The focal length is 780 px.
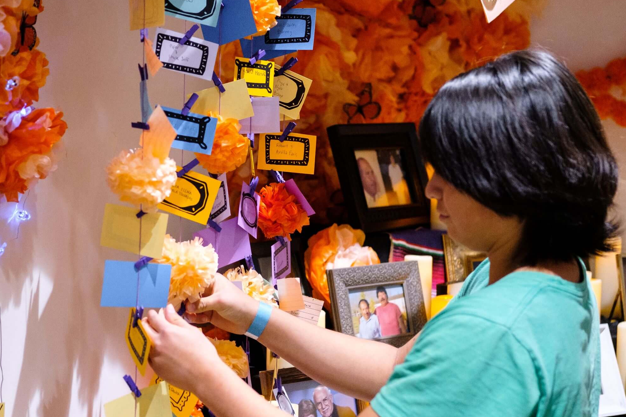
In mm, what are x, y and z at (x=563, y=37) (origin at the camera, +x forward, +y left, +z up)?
(2592, -805, 552)

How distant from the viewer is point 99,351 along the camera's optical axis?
151 cm

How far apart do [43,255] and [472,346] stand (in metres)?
0.81

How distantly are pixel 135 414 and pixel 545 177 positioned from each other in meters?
0.72

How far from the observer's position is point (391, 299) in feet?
6.11

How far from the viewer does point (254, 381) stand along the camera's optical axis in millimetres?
1657

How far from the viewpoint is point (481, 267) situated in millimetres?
1166

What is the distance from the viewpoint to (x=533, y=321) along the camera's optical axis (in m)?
0.86

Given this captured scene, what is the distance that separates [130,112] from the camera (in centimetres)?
152

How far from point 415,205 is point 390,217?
111 mm

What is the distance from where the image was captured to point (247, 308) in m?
1.26

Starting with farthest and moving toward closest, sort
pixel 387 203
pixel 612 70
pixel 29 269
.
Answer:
pixel 612 70 → pixel 387 203 → pixel 29 269

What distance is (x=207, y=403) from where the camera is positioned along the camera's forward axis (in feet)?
3.23

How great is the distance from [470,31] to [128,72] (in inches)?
48.6

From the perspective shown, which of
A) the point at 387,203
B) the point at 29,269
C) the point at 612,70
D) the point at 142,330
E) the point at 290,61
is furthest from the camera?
the point at 612,70

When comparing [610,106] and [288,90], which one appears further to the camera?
[610,106]

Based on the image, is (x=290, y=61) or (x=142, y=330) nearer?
(x=142, y=330)

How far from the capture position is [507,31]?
2485 millimetres

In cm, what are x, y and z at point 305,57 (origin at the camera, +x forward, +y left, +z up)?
(202, 2, 39)

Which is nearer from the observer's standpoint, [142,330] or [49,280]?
[142,330]

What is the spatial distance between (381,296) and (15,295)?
0.88 m

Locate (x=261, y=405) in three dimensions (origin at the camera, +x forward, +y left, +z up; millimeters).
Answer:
(942, 62, -236)

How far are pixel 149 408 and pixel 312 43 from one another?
76cm
